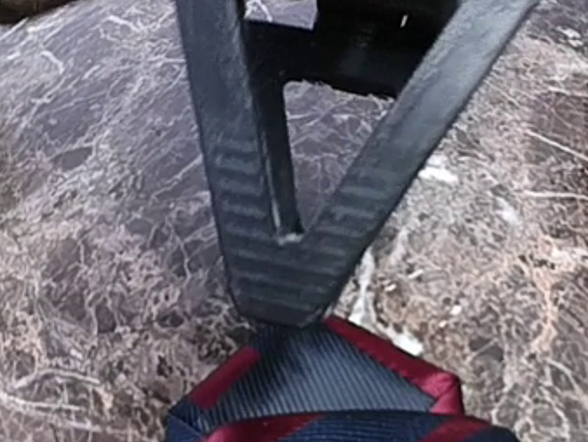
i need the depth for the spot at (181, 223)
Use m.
About 0.193 metres.
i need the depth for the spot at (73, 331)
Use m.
About 0.161 metres.
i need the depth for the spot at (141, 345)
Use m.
About 0.156 metres.
